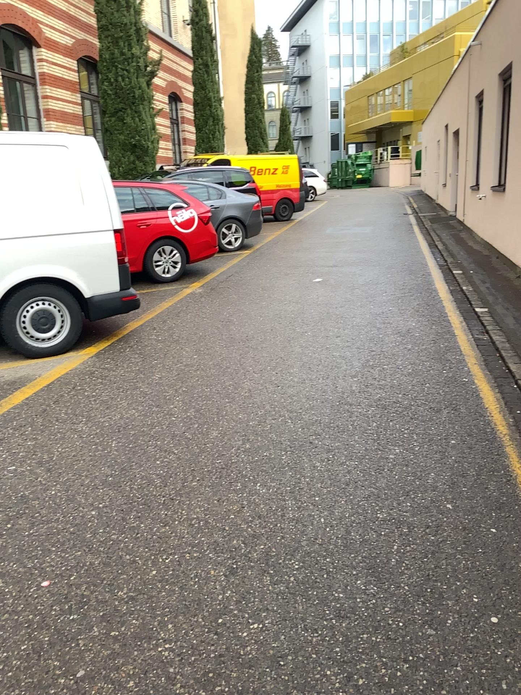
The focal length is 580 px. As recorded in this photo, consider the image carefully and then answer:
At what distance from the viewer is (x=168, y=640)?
1.98 meters

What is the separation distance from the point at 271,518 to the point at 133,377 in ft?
7.13

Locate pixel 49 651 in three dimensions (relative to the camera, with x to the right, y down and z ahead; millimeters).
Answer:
(-711, 1052, 1951)

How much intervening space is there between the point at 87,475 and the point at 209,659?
143 centimetres

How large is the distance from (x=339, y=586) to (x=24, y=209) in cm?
396

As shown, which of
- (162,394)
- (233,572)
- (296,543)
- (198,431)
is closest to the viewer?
(233,572)

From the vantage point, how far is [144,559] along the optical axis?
7.84ft

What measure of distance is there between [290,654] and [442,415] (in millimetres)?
2137

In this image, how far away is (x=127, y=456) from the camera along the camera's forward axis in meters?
3.26

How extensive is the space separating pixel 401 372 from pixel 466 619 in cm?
253

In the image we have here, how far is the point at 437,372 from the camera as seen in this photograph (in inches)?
173

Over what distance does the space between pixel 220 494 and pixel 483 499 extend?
1266 millimetres

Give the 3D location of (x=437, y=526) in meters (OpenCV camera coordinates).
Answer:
(0.79, 0.83, 2.56)

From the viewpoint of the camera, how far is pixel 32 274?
4.84m

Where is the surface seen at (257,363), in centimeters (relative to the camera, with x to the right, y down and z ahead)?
(-1, 19, 467)

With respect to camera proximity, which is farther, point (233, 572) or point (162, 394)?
point (162, 394)

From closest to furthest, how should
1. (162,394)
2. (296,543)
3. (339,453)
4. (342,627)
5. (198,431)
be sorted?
(342,627), (296,543), (339,453), (198,431), (162,394)

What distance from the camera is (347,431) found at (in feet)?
11.5

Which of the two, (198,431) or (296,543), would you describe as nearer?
(296,543)

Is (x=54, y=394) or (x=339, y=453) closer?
(x=339, y=453)

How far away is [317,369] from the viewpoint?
14.9ft

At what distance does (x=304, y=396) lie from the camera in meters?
4.03

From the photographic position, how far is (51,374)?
4.61 metres
